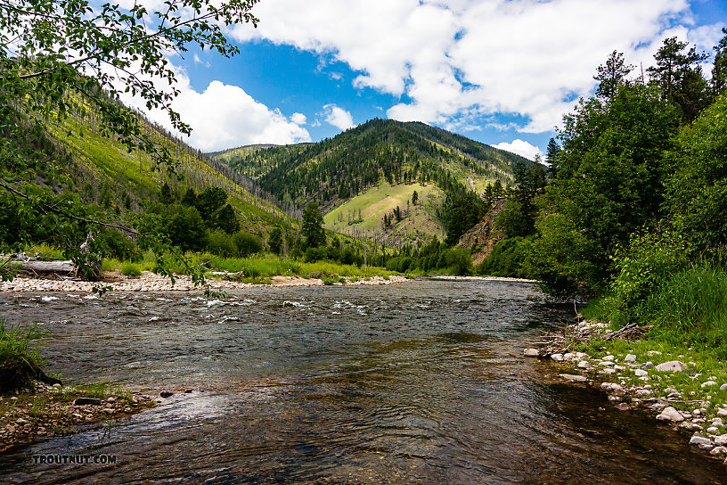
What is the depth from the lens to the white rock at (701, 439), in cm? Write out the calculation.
Edges: (691, 436), (714, 446)
Actual span across the line of sight ~ 38.1 cm
Apparent span = sqrt((714 - 691)**2 + (446 - 436)**2) = 25 px
Focal length ~ 360 px
Distance from the camera = focal length * actual span / apparent span = 360 * 38.1 / 25 = 548.6 cm
